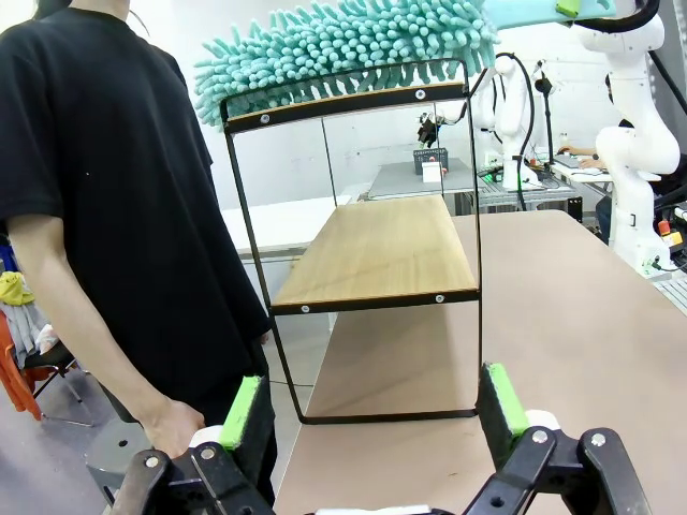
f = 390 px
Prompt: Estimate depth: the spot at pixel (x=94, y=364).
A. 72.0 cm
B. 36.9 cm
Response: B.

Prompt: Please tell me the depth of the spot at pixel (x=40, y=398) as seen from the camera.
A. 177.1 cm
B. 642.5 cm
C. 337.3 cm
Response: A.

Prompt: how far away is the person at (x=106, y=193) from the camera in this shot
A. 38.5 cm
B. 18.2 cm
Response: A.

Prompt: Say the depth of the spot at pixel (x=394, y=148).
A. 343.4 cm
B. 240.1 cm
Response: A.

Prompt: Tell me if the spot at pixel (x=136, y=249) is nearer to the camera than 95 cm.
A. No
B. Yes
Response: B.

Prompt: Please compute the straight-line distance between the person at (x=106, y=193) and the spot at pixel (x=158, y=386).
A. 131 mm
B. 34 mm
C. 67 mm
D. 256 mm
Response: D.

